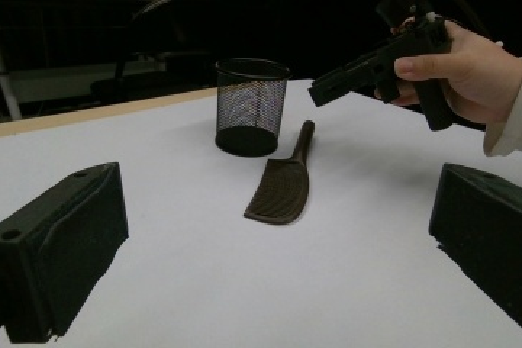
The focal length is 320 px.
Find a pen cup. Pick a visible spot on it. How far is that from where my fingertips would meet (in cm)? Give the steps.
Where the fingertips would meet: pixel (286, 179), depth: about 11.2 cm
Pen cup: pixel (253, 77), depth: about 33.2 cm
Ahead = object depth - fingertip depth = 33.2 - 11.2 = 22.0 cm
Right of the fingertips: about -1.5 cm
Down from the fingertips: about -10.4 cm
Straight-line distance = sqrt(ahead^2 + right^2 + down^2) = sqrt(22.0^2 + (-1.5)^2 + (-10.4)^2) = 24.4 cm
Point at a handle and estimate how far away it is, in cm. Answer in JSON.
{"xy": [302, 148], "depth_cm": 38.8}
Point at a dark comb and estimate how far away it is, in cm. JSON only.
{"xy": [276, 206], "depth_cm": 29.7}
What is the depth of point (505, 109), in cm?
28.2
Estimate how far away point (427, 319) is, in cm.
21.4
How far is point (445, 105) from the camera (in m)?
0.323
